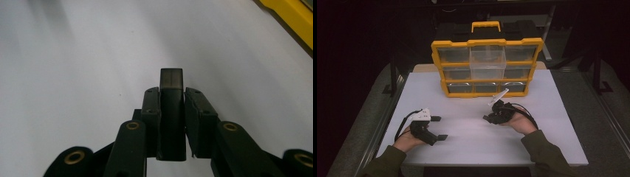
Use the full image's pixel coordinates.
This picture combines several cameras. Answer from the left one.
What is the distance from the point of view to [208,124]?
0.069 meters

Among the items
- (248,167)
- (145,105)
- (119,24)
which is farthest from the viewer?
(119,24)

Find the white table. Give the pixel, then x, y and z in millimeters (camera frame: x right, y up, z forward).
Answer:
[74,55], at (-89, 36, 176)

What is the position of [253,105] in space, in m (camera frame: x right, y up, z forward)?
(0.090, -0.016, 0.148)

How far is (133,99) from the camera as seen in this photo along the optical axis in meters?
0.156

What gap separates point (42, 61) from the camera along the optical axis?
0.578 feet

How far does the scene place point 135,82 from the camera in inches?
6.37

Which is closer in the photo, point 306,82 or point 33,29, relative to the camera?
point 306,82

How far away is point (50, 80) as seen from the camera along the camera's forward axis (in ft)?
0.552

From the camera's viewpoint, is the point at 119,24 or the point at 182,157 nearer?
the point at 182,157

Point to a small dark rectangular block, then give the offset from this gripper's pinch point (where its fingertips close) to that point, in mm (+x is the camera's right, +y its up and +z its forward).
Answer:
(171, 111), offset (-1, -6, -26)

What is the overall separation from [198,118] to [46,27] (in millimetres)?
211

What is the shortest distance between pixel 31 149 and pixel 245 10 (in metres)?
0.263

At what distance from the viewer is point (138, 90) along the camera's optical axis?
159 mm

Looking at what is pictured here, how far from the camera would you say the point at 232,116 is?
0.478 ft

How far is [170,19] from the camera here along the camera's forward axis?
183mm

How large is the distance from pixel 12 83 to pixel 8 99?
17 millimetres

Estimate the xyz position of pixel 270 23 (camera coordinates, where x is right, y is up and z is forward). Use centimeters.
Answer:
(12.5, 7.1, 17.4)

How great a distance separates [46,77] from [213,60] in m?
0.176
